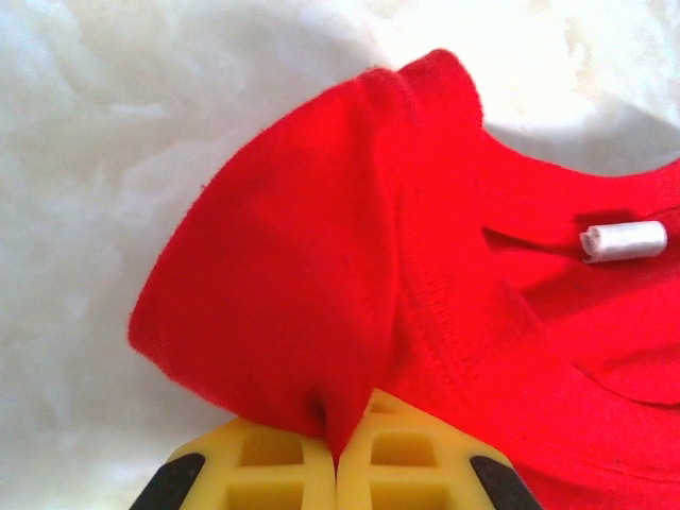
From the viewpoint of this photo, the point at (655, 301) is 11.6 centimeters away.
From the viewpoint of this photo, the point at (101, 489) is 10.4 centimeters away.
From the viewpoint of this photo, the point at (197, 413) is 11.4 centimeters away.
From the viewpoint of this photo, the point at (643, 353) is 11.4 centimeters away.
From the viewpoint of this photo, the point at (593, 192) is 13.2 centimeters away.
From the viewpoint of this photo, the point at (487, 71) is 16.7 centimeters away.
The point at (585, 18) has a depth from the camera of 19.4 centimeters.
